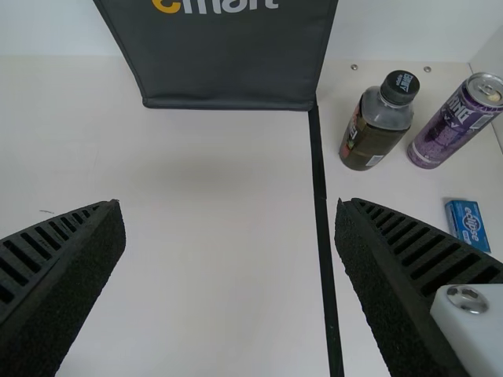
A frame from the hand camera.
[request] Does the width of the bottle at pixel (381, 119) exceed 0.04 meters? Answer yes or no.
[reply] Yes.
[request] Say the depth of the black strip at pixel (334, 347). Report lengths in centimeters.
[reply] 38.8 centimeters.
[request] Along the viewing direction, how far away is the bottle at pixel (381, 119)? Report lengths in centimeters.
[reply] 38.4 centimeters.
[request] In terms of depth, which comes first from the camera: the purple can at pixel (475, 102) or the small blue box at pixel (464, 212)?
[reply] The purple can.
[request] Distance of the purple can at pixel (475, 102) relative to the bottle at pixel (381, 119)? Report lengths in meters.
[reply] 0.110 meters.
